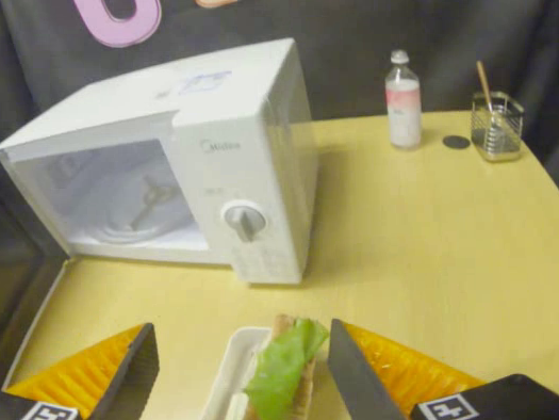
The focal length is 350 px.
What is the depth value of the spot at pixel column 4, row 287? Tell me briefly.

Depth: 14.0 inches.

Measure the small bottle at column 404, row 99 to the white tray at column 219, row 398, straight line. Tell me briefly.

Estimated: 21.4 inches.

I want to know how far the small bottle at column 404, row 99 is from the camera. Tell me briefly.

That's 20.8 inches.

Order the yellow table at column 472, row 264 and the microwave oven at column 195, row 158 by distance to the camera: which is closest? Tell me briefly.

The microwave oven is in front.

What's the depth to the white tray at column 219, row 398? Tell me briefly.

It's roughly 10.4 inches from the lens.

